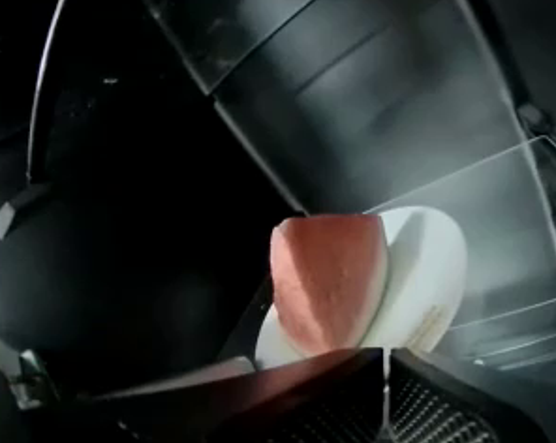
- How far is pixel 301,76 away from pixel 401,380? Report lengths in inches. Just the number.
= 10.7
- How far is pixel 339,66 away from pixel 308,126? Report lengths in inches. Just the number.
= 2.8
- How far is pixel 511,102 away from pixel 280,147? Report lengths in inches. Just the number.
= 9.8
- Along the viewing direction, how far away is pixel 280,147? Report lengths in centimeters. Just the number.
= 32.9
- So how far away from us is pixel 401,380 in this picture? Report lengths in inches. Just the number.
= 3.5
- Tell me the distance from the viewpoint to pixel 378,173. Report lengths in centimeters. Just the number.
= 28.7
